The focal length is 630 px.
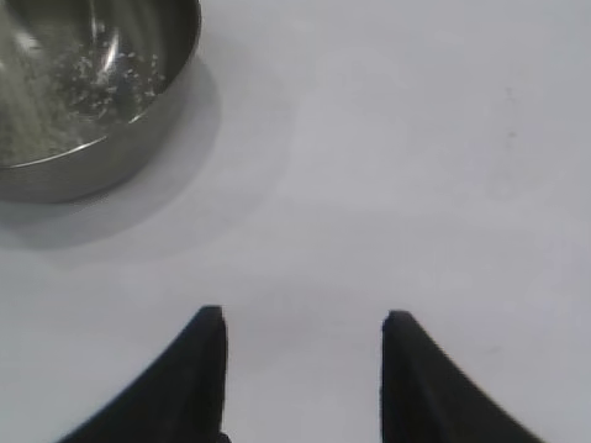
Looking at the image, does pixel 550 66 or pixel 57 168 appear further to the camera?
pixel 550 66

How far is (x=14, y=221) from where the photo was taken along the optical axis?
308 millimetres

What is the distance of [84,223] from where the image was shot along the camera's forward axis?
30.7 cm

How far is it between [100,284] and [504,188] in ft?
0.653

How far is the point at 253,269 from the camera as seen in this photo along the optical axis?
293 millimetres

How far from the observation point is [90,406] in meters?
0.261

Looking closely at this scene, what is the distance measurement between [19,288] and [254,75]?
166mm

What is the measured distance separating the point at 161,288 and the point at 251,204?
5.9 cm

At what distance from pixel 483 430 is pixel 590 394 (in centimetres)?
20.7

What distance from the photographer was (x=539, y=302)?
0.282 m

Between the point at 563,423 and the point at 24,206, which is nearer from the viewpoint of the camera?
the point at 563,423

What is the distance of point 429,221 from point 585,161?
3.62 inches

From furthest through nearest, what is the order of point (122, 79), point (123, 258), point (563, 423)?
1. point (122, 79)
2. point (123, 258)
3. point (563, 423)

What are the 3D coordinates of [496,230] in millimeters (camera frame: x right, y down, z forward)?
(96, 4, 302)

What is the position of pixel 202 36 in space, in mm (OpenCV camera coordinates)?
(-56, -111, 377)

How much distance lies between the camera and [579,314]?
0.279m

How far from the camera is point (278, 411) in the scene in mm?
259

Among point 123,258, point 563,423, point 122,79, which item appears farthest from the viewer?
point 122,79

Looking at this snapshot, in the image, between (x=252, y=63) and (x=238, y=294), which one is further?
(x=252, y=63)

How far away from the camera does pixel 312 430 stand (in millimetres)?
254

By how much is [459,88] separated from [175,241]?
0.179m

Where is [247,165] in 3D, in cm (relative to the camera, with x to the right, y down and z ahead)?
(-2.5, -2.9, 32.5)

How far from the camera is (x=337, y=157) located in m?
0.327
